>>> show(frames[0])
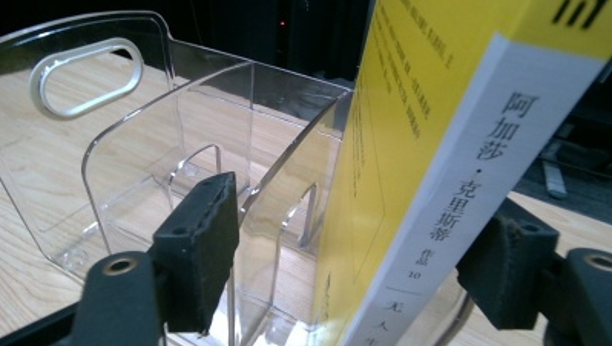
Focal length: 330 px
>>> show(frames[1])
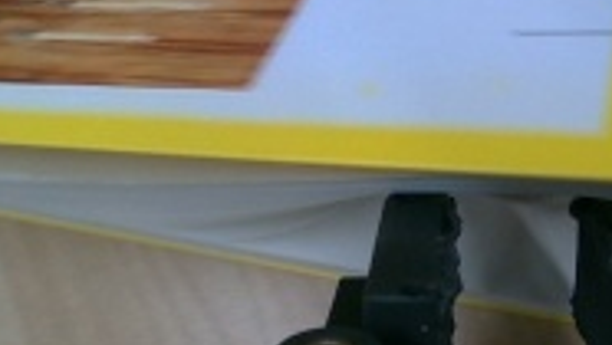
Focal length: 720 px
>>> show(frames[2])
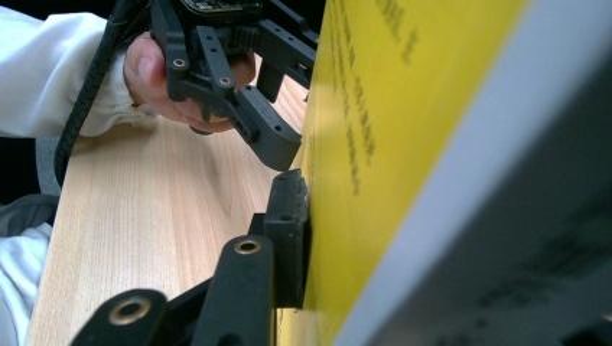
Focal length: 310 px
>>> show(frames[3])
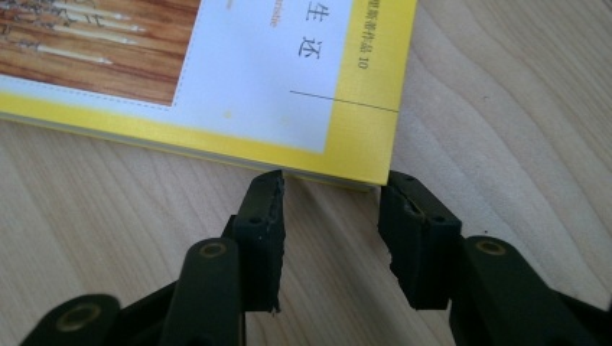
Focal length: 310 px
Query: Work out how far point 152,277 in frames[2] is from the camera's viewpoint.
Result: 209 mm.
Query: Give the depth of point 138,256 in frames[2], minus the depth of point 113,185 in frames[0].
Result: 54 mm.
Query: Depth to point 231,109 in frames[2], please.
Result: 147 mm.
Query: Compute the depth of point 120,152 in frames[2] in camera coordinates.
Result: 298 mm.
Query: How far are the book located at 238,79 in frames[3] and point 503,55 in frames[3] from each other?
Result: 101 mm.
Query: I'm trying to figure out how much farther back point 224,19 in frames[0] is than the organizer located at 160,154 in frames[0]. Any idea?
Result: 1163 mm.
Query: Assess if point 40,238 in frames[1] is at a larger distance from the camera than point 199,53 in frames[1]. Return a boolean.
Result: True
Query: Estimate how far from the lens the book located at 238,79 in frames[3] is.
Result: 81 mm.
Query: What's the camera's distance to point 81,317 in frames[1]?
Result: 148 mm.
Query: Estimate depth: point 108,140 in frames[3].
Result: 114 mm.
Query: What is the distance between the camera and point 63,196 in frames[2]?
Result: 252 mm.
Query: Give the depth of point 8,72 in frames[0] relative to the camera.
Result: 172 mm.
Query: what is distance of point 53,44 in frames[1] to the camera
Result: 136 mm.
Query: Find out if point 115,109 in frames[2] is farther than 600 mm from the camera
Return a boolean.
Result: False
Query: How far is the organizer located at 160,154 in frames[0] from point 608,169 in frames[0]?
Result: 2061 mm.
